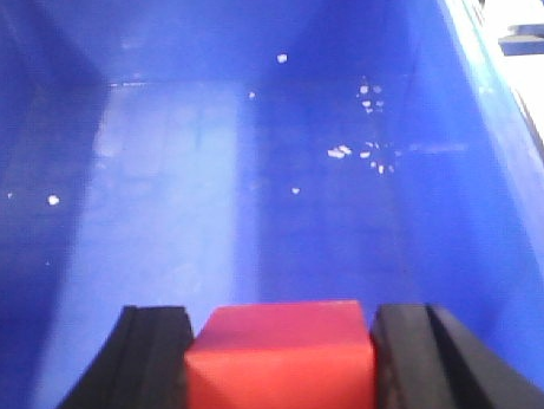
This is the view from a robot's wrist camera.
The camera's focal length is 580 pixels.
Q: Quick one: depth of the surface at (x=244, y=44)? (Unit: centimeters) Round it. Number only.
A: 51
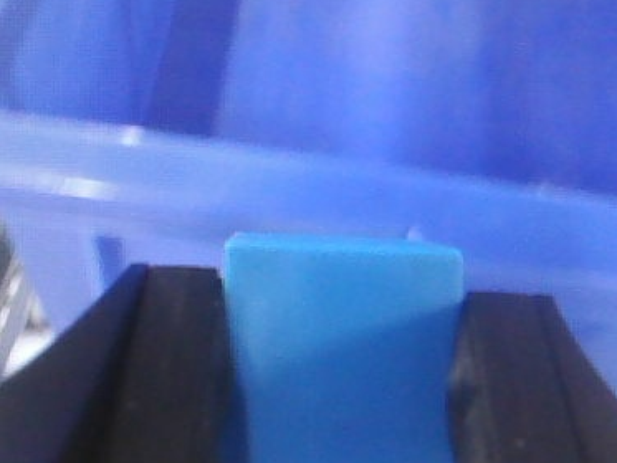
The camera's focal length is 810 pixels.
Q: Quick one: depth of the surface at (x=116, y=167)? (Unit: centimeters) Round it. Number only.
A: 18
